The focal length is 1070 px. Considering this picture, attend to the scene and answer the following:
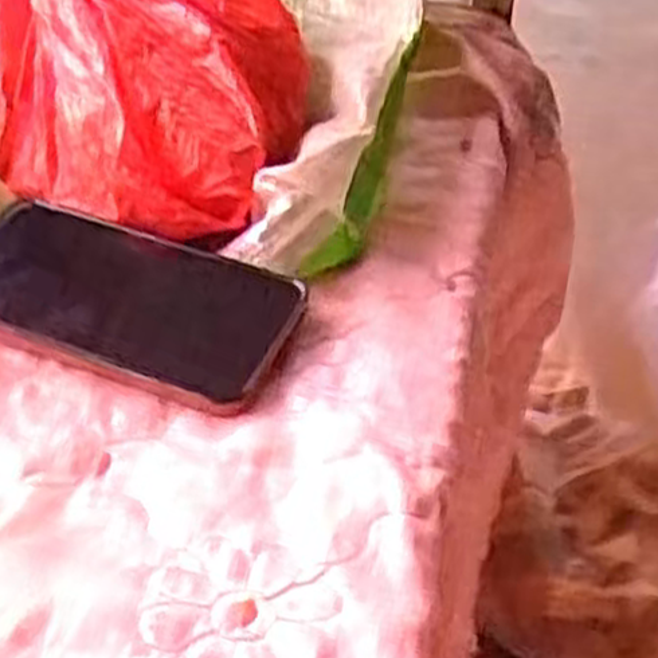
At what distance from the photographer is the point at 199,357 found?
473 mm

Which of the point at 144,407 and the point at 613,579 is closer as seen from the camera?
the point at 144,407

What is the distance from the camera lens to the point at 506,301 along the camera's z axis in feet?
2.21

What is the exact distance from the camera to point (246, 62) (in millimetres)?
568

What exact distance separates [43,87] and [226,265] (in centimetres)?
14.2

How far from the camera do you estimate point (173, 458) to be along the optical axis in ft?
1.46

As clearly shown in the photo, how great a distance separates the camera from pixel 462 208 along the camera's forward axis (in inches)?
22.81

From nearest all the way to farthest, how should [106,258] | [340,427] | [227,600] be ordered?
[227,600] < [340,427] < [106,258]

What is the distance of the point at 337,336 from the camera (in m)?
0.50

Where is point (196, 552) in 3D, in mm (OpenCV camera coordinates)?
(-50, 84, 406)

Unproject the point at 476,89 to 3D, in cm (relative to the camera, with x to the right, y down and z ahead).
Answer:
(9.0, -14.6, 65.3)

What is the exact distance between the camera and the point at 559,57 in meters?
1.39

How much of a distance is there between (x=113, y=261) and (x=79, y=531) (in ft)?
0.47

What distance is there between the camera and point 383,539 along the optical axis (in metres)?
0.41

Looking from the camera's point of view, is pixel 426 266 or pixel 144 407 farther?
pixel 426 266

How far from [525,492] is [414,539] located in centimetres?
33.8

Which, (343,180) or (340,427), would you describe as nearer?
(340,427)

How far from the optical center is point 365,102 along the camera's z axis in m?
0.56

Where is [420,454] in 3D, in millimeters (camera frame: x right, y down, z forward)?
(38, 52, 444)

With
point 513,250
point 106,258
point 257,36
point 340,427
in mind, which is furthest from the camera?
point 513,250

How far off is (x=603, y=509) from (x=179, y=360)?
38.5cm

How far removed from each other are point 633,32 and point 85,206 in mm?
1148

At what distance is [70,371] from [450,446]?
0.561 feet
